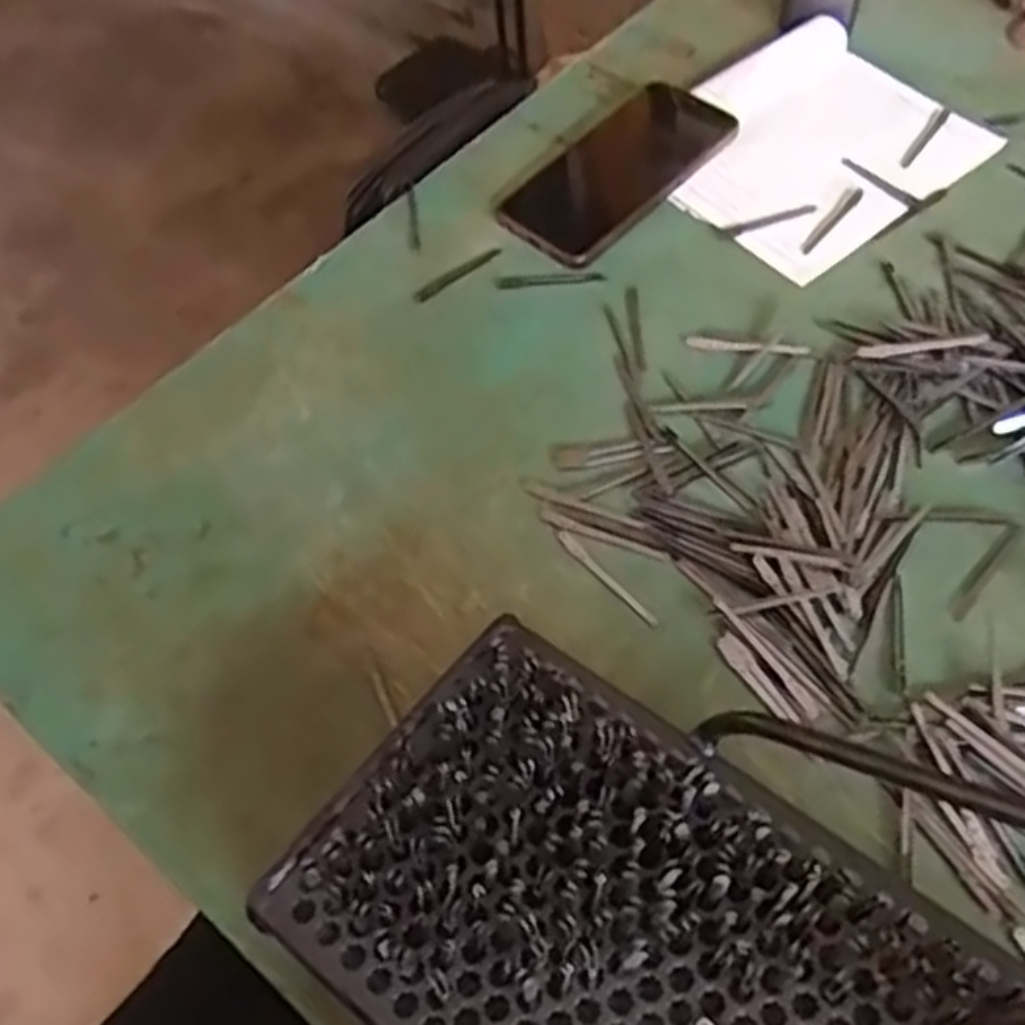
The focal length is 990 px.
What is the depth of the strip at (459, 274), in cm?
60.8
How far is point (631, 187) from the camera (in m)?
0.630
